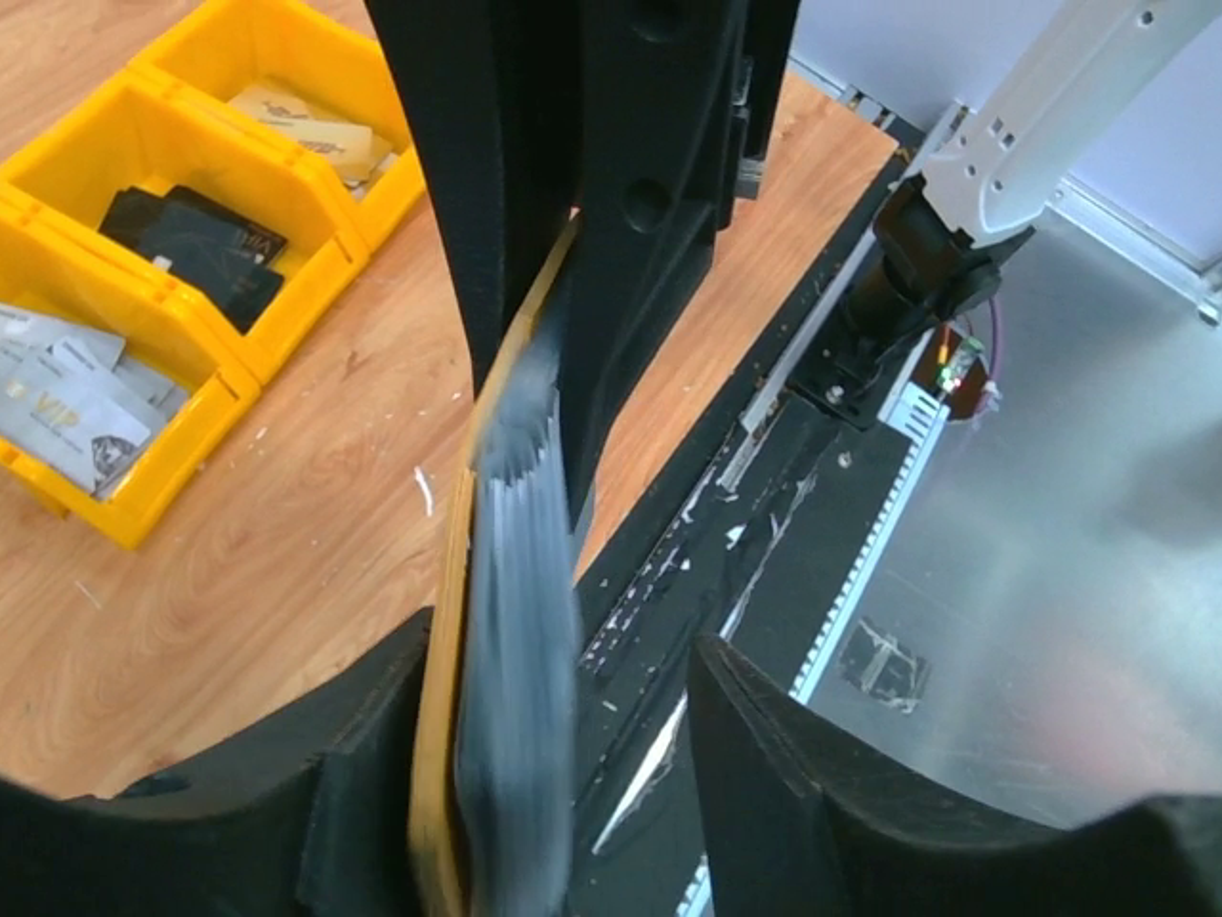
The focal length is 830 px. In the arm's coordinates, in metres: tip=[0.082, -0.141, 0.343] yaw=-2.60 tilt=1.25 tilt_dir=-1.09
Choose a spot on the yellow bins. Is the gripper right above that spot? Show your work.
Yellow bins: at (144, 509)
Where the gripper would land: (436, 714)
Offset right in the picture: about -0.163 m
Offset up in the picture: about 0.096 m
Picture right, in the arm's axes = (cos(yaw), sin(yaw)) = (cos(-2.60), sin(-2.60)) = (-0.857, -0.516)
Picture up, in the arm's axes = (-sin(yaw), cos(yaw)) = (0.516, -0.857)
Move = offset right * picture right + offset up * picture up = -0.163 * (-0.857, -0.516) + 0.096 * (0.516, -0.857) = (0.189, 0.002) m
Goal = tip + move = (0.082, -0.141) + (0.189, 0.002) = (0.271, -0.139) m
Distance to move = sqrt(0.189^2 + 0.002^2) = 0.189 m
Lined up (within 0.02 m)? 0.189 >= 0.02, so no
